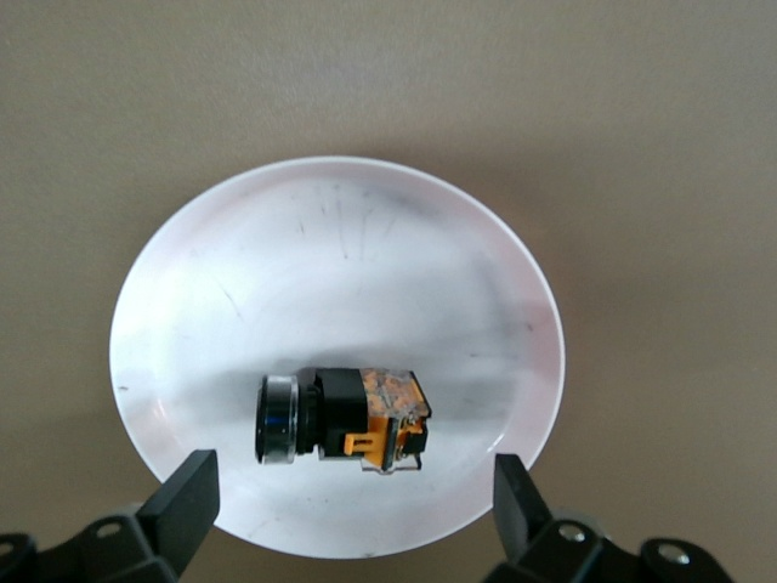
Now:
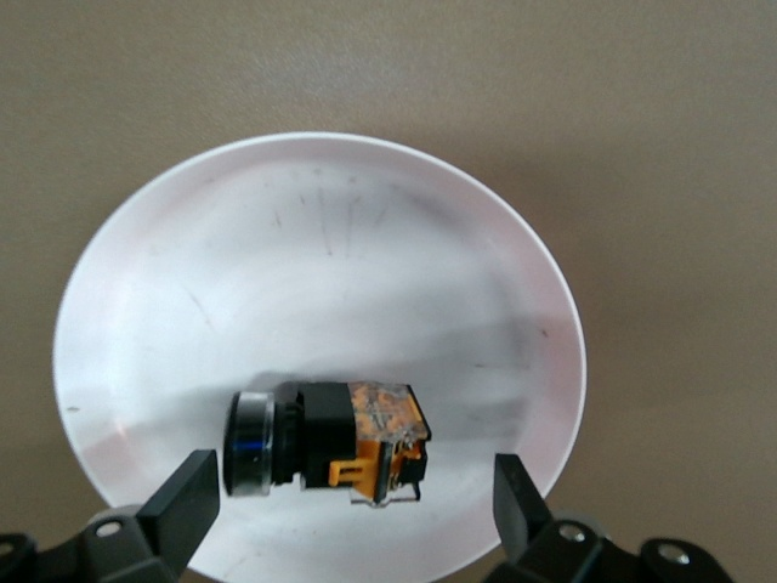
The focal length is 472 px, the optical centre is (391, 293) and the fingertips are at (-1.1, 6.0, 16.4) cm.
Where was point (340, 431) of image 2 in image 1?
[354, 409]
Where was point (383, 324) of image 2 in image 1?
[389, 318]
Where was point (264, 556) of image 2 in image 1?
[282, 521]
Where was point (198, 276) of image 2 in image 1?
[231, 275]
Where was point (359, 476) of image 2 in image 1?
[370, 447]
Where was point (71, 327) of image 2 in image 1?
[123, 319]
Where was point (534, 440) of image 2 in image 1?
[520, 419]
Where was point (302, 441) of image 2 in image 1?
[322, 417]
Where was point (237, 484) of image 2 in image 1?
[268, 452]
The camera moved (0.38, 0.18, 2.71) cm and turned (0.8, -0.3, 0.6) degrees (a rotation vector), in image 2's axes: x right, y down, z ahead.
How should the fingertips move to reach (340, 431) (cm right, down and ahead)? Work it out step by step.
In image 1: (354, 409)
Lens distortion: small
Corrected for the turn = (354, 409) rotated by (-0.8, 0.3, -0.6) degrees = (358, 416)
Shift in x = 358 - 340 = 18 px
Pixels from centre = 358 - 391 = -33 px
Depth = (focal length · move right - pixels from centre · move ahead) / shift = (472 · 0.38 - (-33) · 2.71) / 18 = (179.36 - (-89.43)) / 18 = 268.79 / 18 = 14.9 cm
Right of the camera = (x - centre x) · depth / focal length = (340 - 391) · 14.9 / 472 = -1.6 cm
Down from the camera = (y - centre y) · depth / focal length = (431 - 293) · 14.9 / 472 = 4.4 cm
Offset = (right, down, depth) - fingertips = (-1.6, 4.4, 14.9) - (-1.1, 6.0, 16.4) = (-0.5, -1.6, -1.5) cm
Between the fingers? maybe
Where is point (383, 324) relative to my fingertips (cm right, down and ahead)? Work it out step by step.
In image 1: (389, 318)
Lens distortion: small
Corrected for the turn = (389, 318) rotated by (-0.8, 0.3, -0.6) degrees = (392, 325)
Shift in x = 392 - 383 = 9 px, too small to triangulate
Depth ≈ 17.5 cm
Right of the camera = (x - centre x) · depth / focal length = (383 - 391) · 17.5 / 472 = -0.3 cm
Down from the camera = (y - centre y) · depth / focal length = (324 - 293) · 17.5 / 472 = 1.1 cm
Offset = (right, down, depth) - fingertips = (-0.3, 1.1, 17.5) - (-1.1, 6.0, 16.4) = (0.8, -4.9, 1.1) cm
Between the fingers? no
